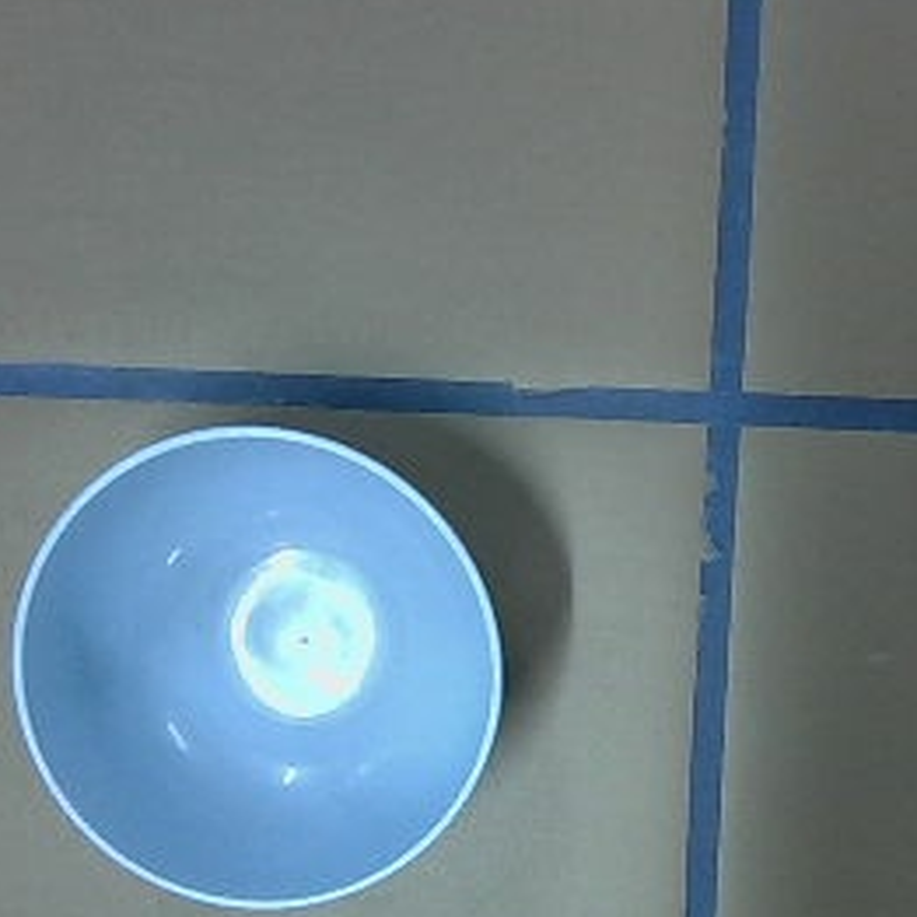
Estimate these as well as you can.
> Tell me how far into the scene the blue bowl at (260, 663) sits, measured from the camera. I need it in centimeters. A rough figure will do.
Somewhere near 50 centimeters.
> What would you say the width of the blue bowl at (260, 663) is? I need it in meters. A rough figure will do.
About 0.13 meters across.
